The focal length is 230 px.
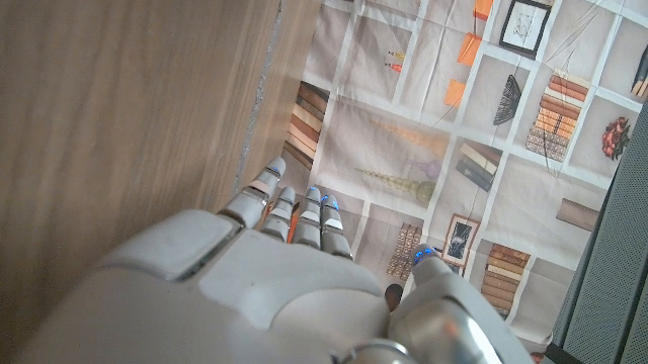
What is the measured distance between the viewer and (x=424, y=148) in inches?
22.13

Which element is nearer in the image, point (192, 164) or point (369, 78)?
point (192, 164)

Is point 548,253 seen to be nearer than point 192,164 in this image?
No

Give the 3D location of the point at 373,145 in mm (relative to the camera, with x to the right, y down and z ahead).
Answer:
(113, -103, 562)

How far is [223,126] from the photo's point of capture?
0.217 metres

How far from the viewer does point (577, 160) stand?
57.4 cm

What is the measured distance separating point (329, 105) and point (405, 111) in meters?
0.186

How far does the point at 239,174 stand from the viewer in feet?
0.971

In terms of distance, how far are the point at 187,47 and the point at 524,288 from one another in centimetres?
83.8

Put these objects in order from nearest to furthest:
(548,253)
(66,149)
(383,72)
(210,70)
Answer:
(66,149) → (210,70) → (383,72) → (548,253)

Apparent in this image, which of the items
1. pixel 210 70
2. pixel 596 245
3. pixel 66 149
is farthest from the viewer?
pixel 596 245

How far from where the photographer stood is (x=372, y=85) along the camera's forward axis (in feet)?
1.799

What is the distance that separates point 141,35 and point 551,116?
31.17 inches

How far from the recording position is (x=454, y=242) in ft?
1.934

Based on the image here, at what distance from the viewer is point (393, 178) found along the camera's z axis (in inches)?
22.50

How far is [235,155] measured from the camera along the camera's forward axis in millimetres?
266

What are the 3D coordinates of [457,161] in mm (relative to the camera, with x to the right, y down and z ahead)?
(324, -67, 567)

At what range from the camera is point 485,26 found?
533 millimetres

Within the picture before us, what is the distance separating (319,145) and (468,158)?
1.225 feet

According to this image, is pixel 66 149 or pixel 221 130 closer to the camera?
pixel 66 149

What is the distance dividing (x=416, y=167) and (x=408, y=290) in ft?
0.986

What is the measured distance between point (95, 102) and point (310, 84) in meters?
0.497

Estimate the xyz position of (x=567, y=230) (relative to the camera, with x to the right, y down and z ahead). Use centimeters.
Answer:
(62.6, 9.6, 59.2)
